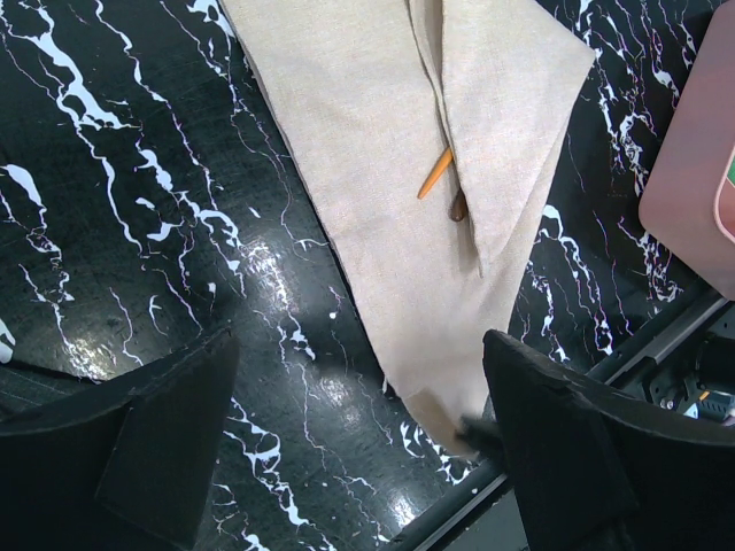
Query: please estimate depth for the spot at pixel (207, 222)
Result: 30.2cm.
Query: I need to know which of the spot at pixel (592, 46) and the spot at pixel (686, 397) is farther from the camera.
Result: The spot at pixel (686, 397).
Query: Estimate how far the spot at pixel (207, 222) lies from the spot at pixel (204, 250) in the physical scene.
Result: 1.9cm.
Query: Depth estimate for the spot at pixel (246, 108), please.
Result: 30.8cm.
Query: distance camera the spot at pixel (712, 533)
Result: 5.7cm.
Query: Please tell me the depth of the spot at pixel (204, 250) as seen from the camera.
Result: 30.2cm.
